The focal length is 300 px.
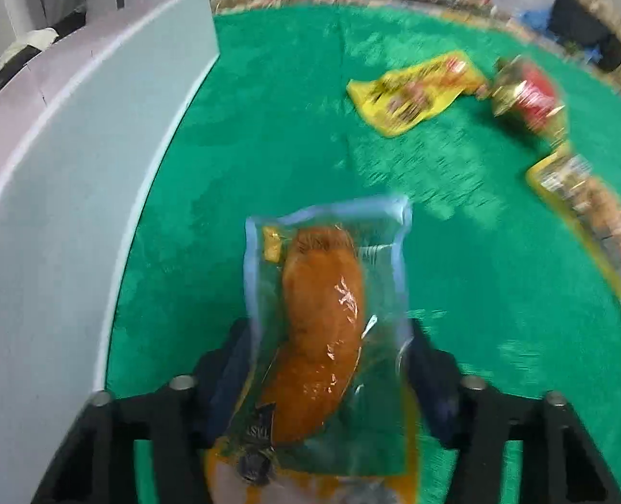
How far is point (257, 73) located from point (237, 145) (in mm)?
113

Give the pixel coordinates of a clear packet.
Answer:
[323, 303]

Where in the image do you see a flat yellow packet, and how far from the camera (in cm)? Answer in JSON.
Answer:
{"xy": [412, 94], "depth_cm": 20.8}

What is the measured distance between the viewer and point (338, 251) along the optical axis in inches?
4.38

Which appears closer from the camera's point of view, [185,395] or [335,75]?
[185,395]

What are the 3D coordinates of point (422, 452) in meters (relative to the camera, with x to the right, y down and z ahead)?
(0.049, 0.091, 0.105)

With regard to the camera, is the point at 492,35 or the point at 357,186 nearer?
the point at 357,186

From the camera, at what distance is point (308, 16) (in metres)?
0.340

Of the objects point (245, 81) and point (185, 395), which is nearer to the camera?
point (185, 395)

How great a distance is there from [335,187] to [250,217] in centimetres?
5.4

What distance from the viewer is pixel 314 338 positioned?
100 mm

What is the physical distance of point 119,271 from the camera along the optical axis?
14.6cm

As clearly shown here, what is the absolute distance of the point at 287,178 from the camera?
0.180 metres

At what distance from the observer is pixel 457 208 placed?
0.545ft

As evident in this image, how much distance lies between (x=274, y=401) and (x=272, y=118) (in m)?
0.195

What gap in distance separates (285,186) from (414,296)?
99 millimetres

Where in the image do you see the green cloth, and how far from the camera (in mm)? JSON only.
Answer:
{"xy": [275, 111], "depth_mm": 216}

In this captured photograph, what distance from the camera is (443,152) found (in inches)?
7.46

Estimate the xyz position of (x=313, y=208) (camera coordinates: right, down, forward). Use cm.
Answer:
(0.1, -2.4, 16.4)

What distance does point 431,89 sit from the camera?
215 millimetres
